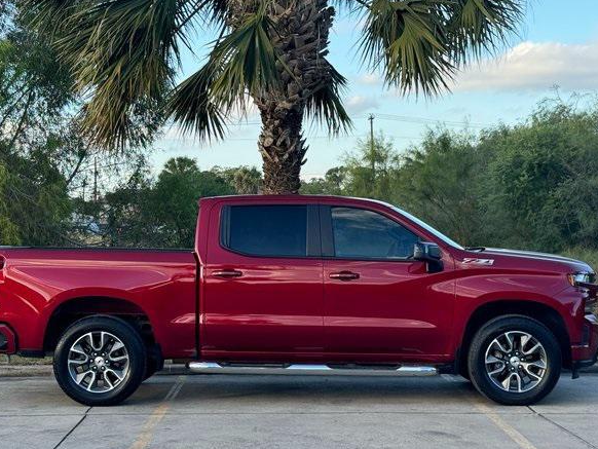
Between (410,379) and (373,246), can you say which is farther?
(410,379)

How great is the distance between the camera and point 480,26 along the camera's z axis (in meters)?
11.4

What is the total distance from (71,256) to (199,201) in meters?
1.37

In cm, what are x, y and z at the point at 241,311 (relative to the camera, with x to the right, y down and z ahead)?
(-54, 83, 826)

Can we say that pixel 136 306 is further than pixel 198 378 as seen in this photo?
No

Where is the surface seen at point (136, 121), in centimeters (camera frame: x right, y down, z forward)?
(-376, -238, 2008)

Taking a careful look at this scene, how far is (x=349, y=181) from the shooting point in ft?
152

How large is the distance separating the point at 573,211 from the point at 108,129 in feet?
72.3

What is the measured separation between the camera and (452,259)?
834cm

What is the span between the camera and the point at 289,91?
12023 mm

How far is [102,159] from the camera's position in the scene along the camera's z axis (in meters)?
21.2

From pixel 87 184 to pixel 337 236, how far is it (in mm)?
14107

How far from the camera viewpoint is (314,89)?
12394mm

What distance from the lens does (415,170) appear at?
3969cm

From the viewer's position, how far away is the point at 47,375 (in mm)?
10406

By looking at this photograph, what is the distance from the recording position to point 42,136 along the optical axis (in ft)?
59.9

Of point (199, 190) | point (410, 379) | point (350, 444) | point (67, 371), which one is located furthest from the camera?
point (199, 190)

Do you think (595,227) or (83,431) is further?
(595,227)

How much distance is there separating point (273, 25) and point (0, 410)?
6.23 meters

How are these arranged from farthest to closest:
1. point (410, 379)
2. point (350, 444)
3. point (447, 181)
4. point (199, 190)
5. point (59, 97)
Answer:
1. point (447, 181)
2. point (199, 190)
3. point (59, 97)
4. point (410, 379)
5. point (350, 444)

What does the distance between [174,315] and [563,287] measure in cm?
372

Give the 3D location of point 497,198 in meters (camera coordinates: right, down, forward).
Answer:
(7.38, -0.95, 32.40)

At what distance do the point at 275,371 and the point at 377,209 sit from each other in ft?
6.14
